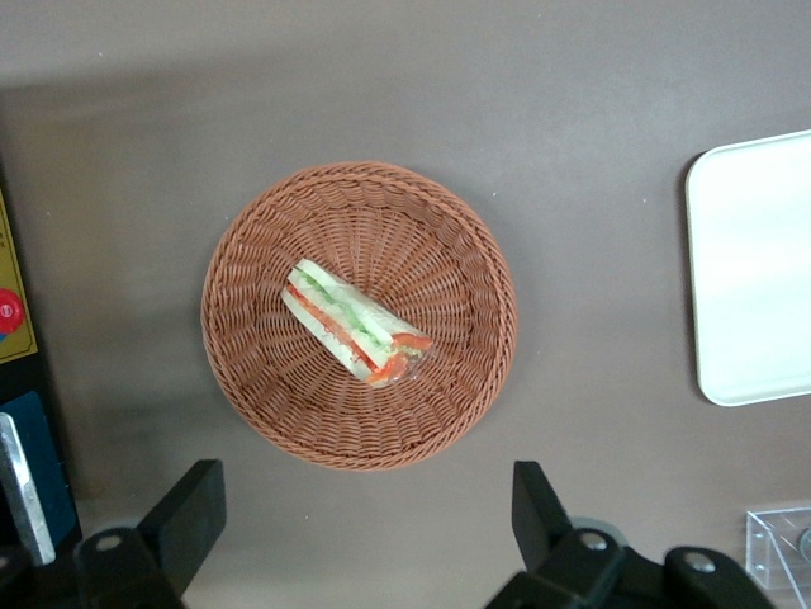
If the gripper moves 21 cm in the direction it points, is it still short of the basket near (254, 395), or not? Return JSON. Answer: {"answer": true}
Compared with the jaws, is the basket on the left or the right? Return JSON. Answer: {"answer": "left"}
